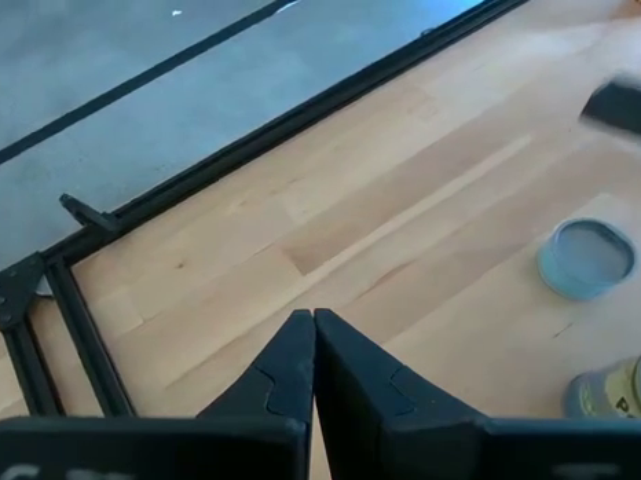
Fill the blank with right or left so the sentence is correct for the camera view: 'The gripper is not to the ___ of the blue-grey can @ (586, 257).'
right

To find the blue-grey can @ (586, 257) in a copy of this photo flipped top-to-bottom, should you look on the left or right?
right

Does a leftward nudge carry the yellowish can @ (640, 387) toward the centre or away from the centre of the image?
toward the centre

